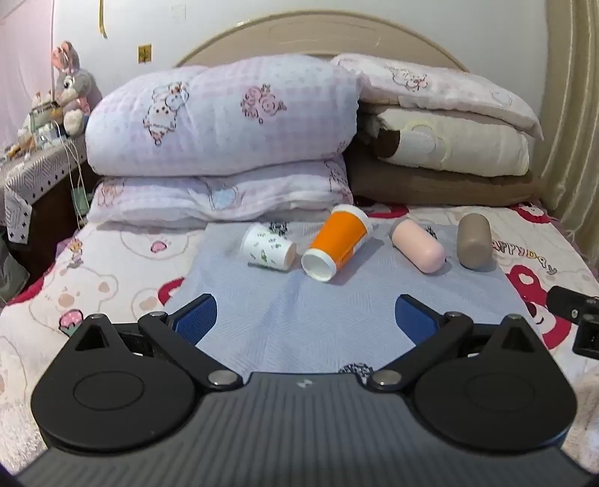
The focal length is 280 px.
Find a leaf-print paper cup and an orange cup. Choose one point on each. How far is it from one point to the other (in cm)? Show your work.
Leaf-print paper cup: at (262, 247), depth ≈ 47.2 cm
Orange cup: at (346, 230), depth ≈ 48.4 cm
Gap in the image plane ≈ 14.7 cm
Depth gap = 48.4 − 47.2 = 1.2 cm
Distance = √(gap in the image plane² + depth gap²) = √(14.7² + 1.2²) = 14.7 cm
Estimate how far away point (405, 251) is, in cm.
49.9
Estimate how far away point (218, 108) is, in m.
0.484
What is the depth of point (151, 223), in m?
0.604
